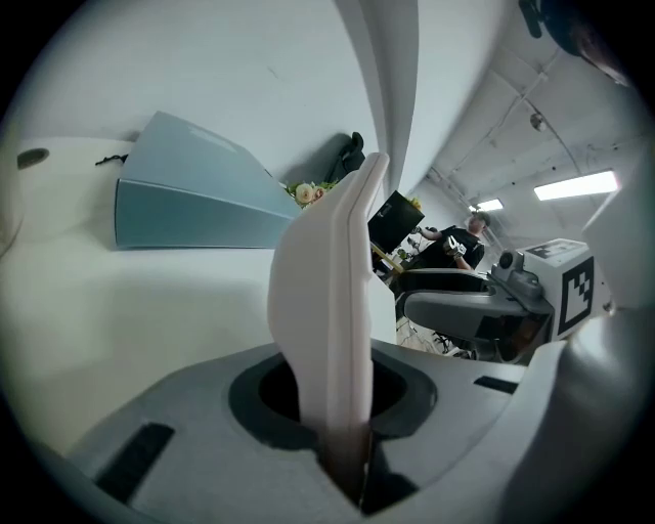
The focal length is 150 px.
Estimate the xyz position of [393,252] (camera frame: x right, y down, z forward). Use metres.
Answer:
(0.638, -0.072, 1.414)

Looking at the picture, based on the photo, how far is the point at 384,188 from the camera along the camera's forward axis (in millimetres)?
2305

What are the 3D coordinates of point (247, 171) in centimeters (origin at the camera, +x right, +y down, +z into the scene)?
(-12.8, -14.2, 21.2)

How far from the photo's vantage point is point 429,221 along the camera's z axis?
13.579 ft

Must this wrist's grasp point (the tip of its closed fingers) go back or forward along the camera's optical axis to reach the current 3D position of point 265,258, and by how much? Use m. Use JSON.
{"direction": "forward", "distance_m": 0.097}

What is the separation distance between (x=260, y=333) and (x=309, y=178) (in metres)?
0.839

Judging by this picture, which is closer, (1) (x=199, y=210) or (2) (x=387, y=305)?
(1) (x=199, y=210)

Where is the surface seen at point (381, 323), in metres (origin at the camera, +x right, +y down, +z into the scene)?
(0.112, 0.134, 0.298)

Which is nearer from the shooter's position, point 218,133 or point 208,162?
point 208,162

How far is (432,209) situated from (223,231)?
5.339 meters

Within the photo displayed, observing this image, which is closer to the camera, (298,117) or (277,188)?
(277,188)

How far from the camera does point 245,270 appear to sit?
0.166m

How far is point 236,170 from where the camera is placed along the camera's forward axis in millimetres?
187

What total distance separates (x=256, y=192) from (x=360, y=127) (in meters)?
0.882

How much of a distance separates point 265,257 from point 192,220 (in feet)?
0.358

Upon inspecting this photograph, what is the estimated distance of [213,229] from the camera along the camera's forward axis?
5.21 inches

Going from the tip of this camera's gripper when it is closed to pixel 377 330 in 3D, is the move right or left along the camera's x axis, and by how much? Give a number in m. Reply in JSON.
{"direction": "right", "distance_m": 0.087}

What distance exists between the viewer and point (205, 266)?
0.130 metres

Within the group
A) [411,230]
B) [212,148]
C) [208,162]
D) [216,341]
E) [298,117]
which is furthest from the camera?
[411,230]

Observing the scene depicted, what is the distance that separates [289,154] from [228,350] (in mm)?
684

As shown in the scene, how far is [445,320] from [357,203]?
105mm

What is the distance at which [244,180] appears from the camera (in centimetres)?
17.8

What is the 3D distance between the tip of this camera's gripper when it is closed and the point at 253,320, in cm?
7.9

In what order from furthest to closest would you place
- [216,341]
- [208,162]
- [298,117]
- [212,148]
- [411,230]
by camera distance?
[411,230]
[298,117]
[212,148]
[208,162]
[216,341]

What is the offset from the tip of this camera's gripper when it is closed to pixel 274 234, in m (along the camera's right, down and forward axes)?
(-0.082, -0.089, 0.100)

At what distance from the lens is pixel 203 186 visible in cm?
10.5

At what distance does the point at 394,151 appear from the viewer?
120.3 centimetres
